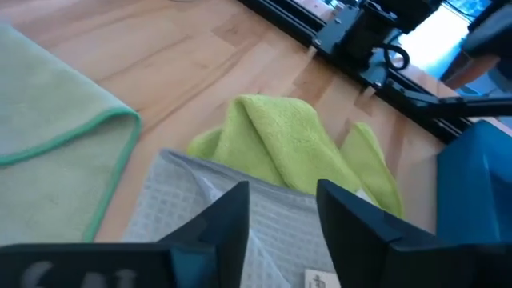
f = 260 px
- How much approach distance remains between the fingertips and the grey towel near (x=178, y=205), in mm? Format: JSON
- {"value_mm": 62}
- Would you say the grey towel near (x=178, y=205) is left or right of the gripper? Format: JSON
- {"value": "left"}
